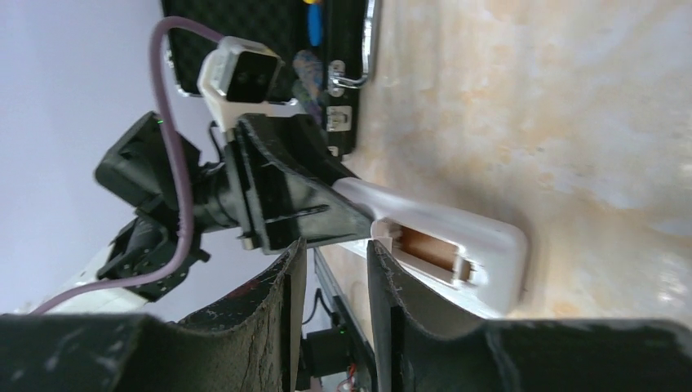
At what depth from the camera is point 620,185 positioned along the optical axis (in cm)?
12.0

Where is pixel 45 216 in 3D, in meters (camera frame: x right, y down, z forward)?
(-0.554, 0.032, 0.642)

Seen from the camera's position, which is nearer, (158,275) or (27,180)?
(158,275)

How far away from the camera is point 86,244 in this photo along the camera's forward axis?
0.672 metres

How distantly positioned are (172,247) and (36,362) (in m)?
0.302

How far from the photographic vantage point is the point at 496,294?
0.165 meters

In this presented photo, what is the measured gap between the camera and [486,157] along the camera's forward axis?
0.620ft

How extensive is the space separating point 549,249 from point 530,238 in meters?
0.011

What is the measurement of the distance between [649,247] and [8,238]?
0.886 metres

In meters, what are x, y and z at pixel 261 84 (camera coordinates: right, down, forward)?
(-0.067, -0.089, 0.277)

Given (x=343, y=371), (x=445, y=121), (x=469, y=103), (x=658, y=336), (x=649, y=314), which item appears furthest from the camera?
(x=343, y=371)

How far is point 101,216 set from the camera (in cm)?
66.7

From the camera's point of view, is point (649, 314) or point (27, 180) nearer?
point (649, 314)

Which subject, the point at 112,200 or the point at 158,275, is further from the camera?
the point at 112,200

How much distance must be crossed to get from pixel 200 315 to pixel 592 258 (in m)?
0.139

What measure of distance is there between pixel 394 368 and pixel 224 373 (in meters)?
0.038

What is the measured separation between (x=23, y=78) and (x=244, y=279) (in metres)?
0.529

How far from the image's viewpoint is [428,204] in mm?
197

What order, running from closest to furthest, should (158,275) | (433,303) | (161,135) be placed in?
(433,303) < (161,135) < (158,275)

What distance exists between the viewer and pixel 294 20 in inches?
20.47

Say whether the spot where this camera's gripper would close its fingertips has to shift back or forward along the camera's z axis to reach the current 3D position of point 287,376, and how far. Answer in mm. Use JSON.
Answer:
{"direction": "back", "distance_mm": 52}

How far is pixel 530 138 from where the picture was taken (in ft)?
0.519

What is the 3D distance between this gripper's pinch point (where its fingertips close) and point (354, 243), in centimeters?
8.9

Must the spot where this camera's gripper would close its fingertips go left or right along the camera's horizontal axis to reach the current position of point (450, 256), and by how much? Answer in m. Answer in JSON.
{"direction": "right", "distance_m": 0.058}

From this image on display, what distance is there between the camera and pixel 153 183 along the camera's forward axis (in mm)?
281

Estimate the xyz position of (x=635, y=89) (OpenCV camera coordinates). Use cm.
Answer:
(9.3, -3.5, 11.3)

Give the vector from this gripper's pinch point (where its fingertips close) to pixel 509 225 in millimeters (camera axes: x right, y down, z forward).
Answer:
(82, -7, 20)
